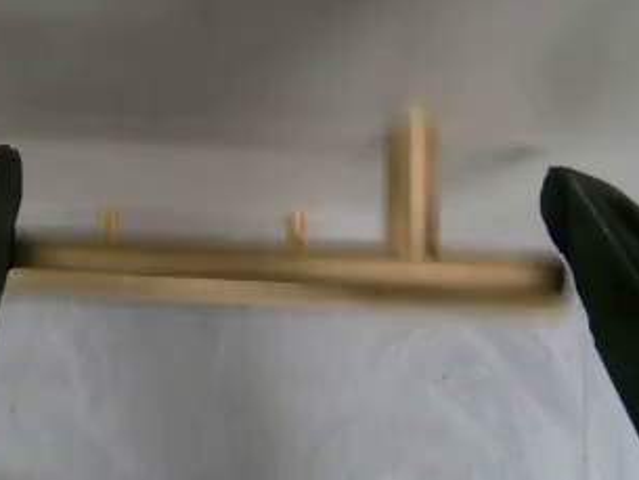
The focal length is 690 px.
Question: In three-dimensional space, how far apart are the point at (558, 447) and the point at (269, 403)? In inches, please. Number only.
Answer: 9

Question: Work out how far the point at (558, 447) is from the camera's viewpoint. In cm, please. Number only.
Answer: 57

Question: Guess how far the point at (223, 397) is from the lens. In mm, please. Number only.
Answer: 534

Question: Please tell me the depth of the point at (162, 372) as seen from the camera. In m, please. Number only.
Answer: 0.53

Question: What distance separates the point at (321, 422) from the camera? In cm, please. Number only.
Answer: 54

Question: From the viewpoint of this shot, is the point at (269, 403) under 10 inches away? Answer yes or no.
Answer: No

